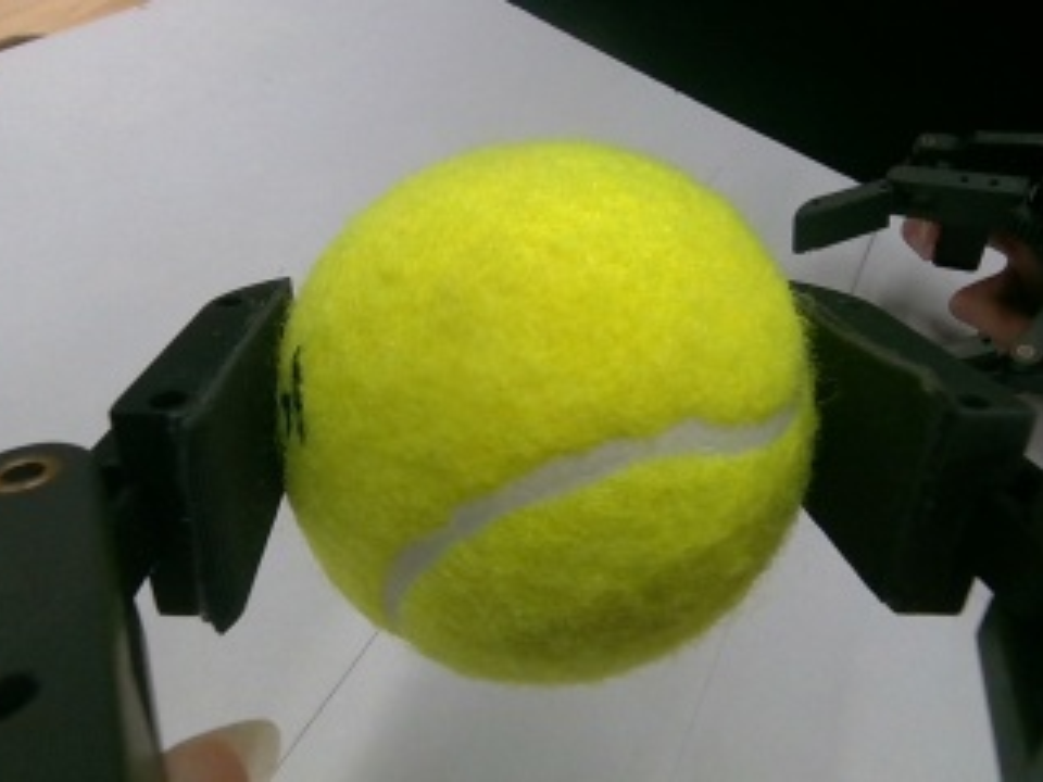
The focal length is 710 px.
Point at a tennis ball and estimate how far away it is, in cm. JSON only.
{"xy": [545, 373], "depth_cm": 5.8}
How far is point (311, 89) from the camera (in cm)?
36.2
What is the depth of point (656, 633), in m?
0.068
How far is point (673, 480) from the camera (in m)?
0.060
